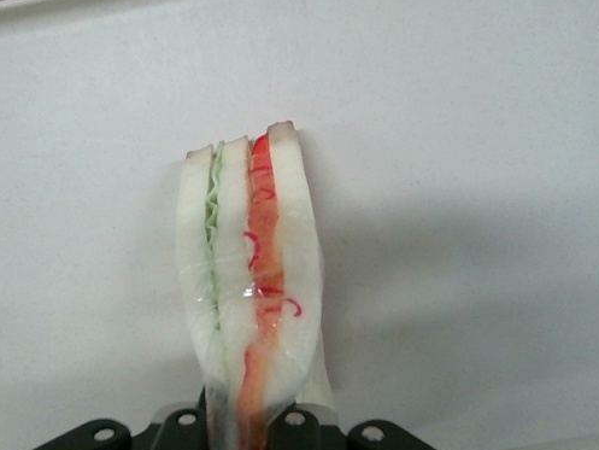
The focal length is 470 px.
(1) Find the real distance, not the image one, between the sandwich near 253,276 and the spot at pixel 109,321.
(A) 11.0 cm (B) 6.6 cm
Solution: (A) 11.0 cm
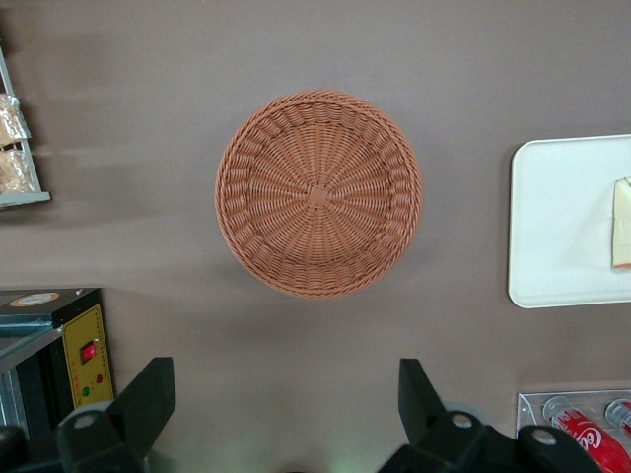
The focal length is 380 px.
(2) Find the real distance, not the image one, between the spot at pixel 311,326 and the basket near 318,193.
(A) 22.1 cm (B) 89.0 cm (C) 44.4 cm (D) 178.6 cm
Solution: (A) 22.1 cm
